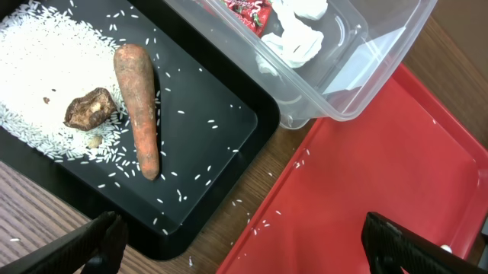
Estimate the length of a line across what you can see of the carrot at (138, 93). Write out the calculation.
True size: about 12.6 cm
Edge pixels: (128, 44), (155, 177)
Apparent size = sqrt((155 - 128)^2 + (177 - 44)^2) = 136 px
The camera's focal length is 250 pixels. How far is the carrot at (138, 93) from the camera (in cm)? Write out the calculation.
Depth = focal length * true size / apparent size = 250 * 12.6 / 136 = 23.2 cm
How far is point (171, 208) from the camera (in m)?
0.255
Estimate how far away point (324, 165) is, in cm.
30.5
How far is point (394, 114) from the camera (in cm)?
33.9
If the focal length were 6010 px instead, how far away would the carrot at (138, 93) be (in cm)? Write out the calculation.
Depth = focal length * true size / apparent size = 6010 * 12.6 / 136 = 556.8 cm
